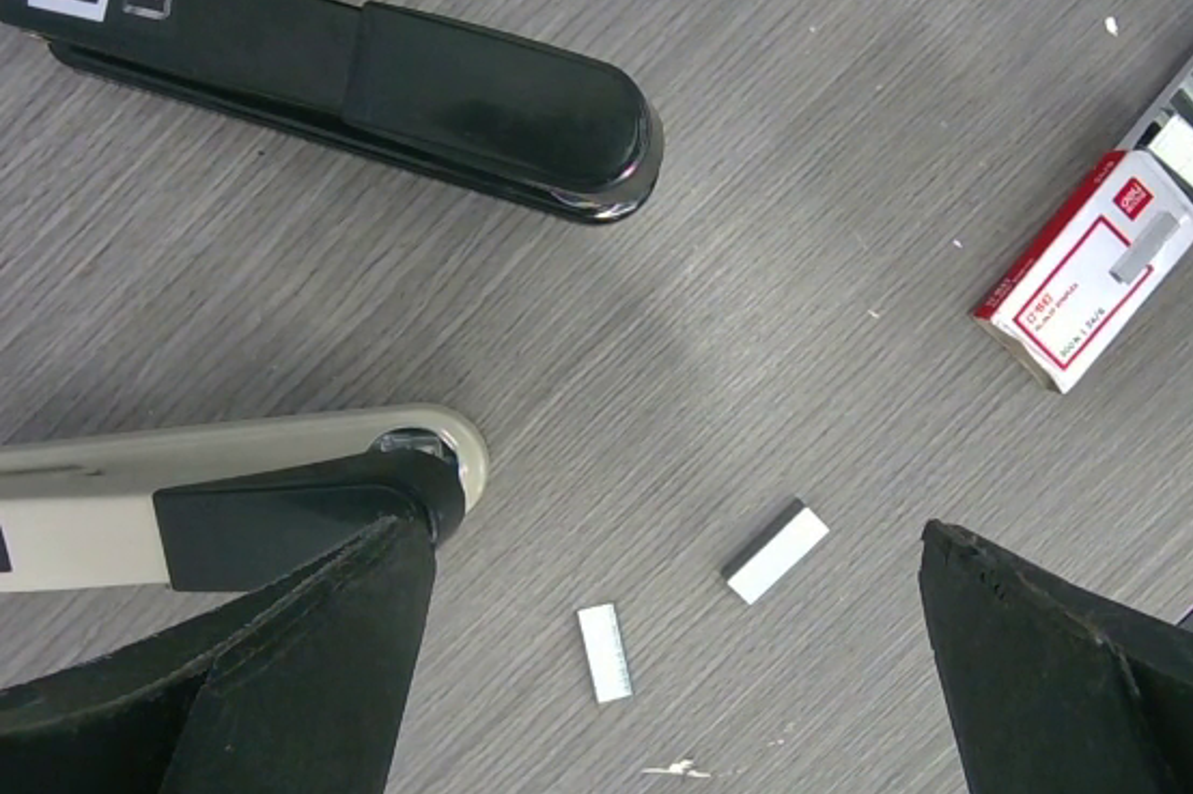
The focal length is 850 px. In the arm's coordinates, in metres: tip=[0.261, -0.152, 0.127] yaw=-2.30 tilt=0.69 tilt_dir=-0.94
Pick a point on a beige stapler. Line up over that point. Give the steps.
Beige stapler: at (218, 495)
Where the gripper would land: (614, 418)
Gap right in the image ≈ -0.094 m
Gap up in the image ≈ -0.004 m
Image right, in the arm's axes = (cos(yaw), sin(yaw)) = (cos(-2.30), sin(-2.30)) = (-0.666, -0.746)
Image up, in the arm's axes = (-sin(yaw), cos(yaw)) = (0.746, -0.666)
Move = gap right * image right + gap up * image up = -0.094 * (-0.666, -0.746) + (-0.004) * (0.746, -0.666) = (0.060, 0.073) m
Goal = tip + move = (0.261, -0.152) + (0.060, 0.073) = (0.321, -0.079) m
Distance to move = sqrt(0.060^2 + 0.073^2) = 0.094 m
Lined up before the move (within 0.02 m)? 0.094 >= 0.02, so no
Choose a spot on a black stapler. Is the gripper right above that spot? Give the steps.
Black stapler: at (347, 63)
Where the gripper would land: (614, 418)
Gap right in the image ≈ -0.059 m
Gap up in the image ≈ 0.088 m
Image right, in the arm's axes = (cos(yaw), sin(yaw)) = (cos(-2.30), sin(-2.30)) = (-0.666, -0.746)
Image up, in the arm's axes = (-sin(yaw), cos(yaw)) = (0.746, -0.666)
Move = gap right * image right + gap up * image up = -0.059 * (-0.666, -0.746) + 0.088 * (0.746, -0.666) = (0.105, -0.015) m
Goal = tip + move = (0.261, -0.152) + (0.105, -0.015) = (0.366, -0.167) m
Distance to move = sqrt(0.105^2 + (-0.015)^2) = 0.106 m
Lined up (within 0.02 m)? 0.106 >= 0.02, so no
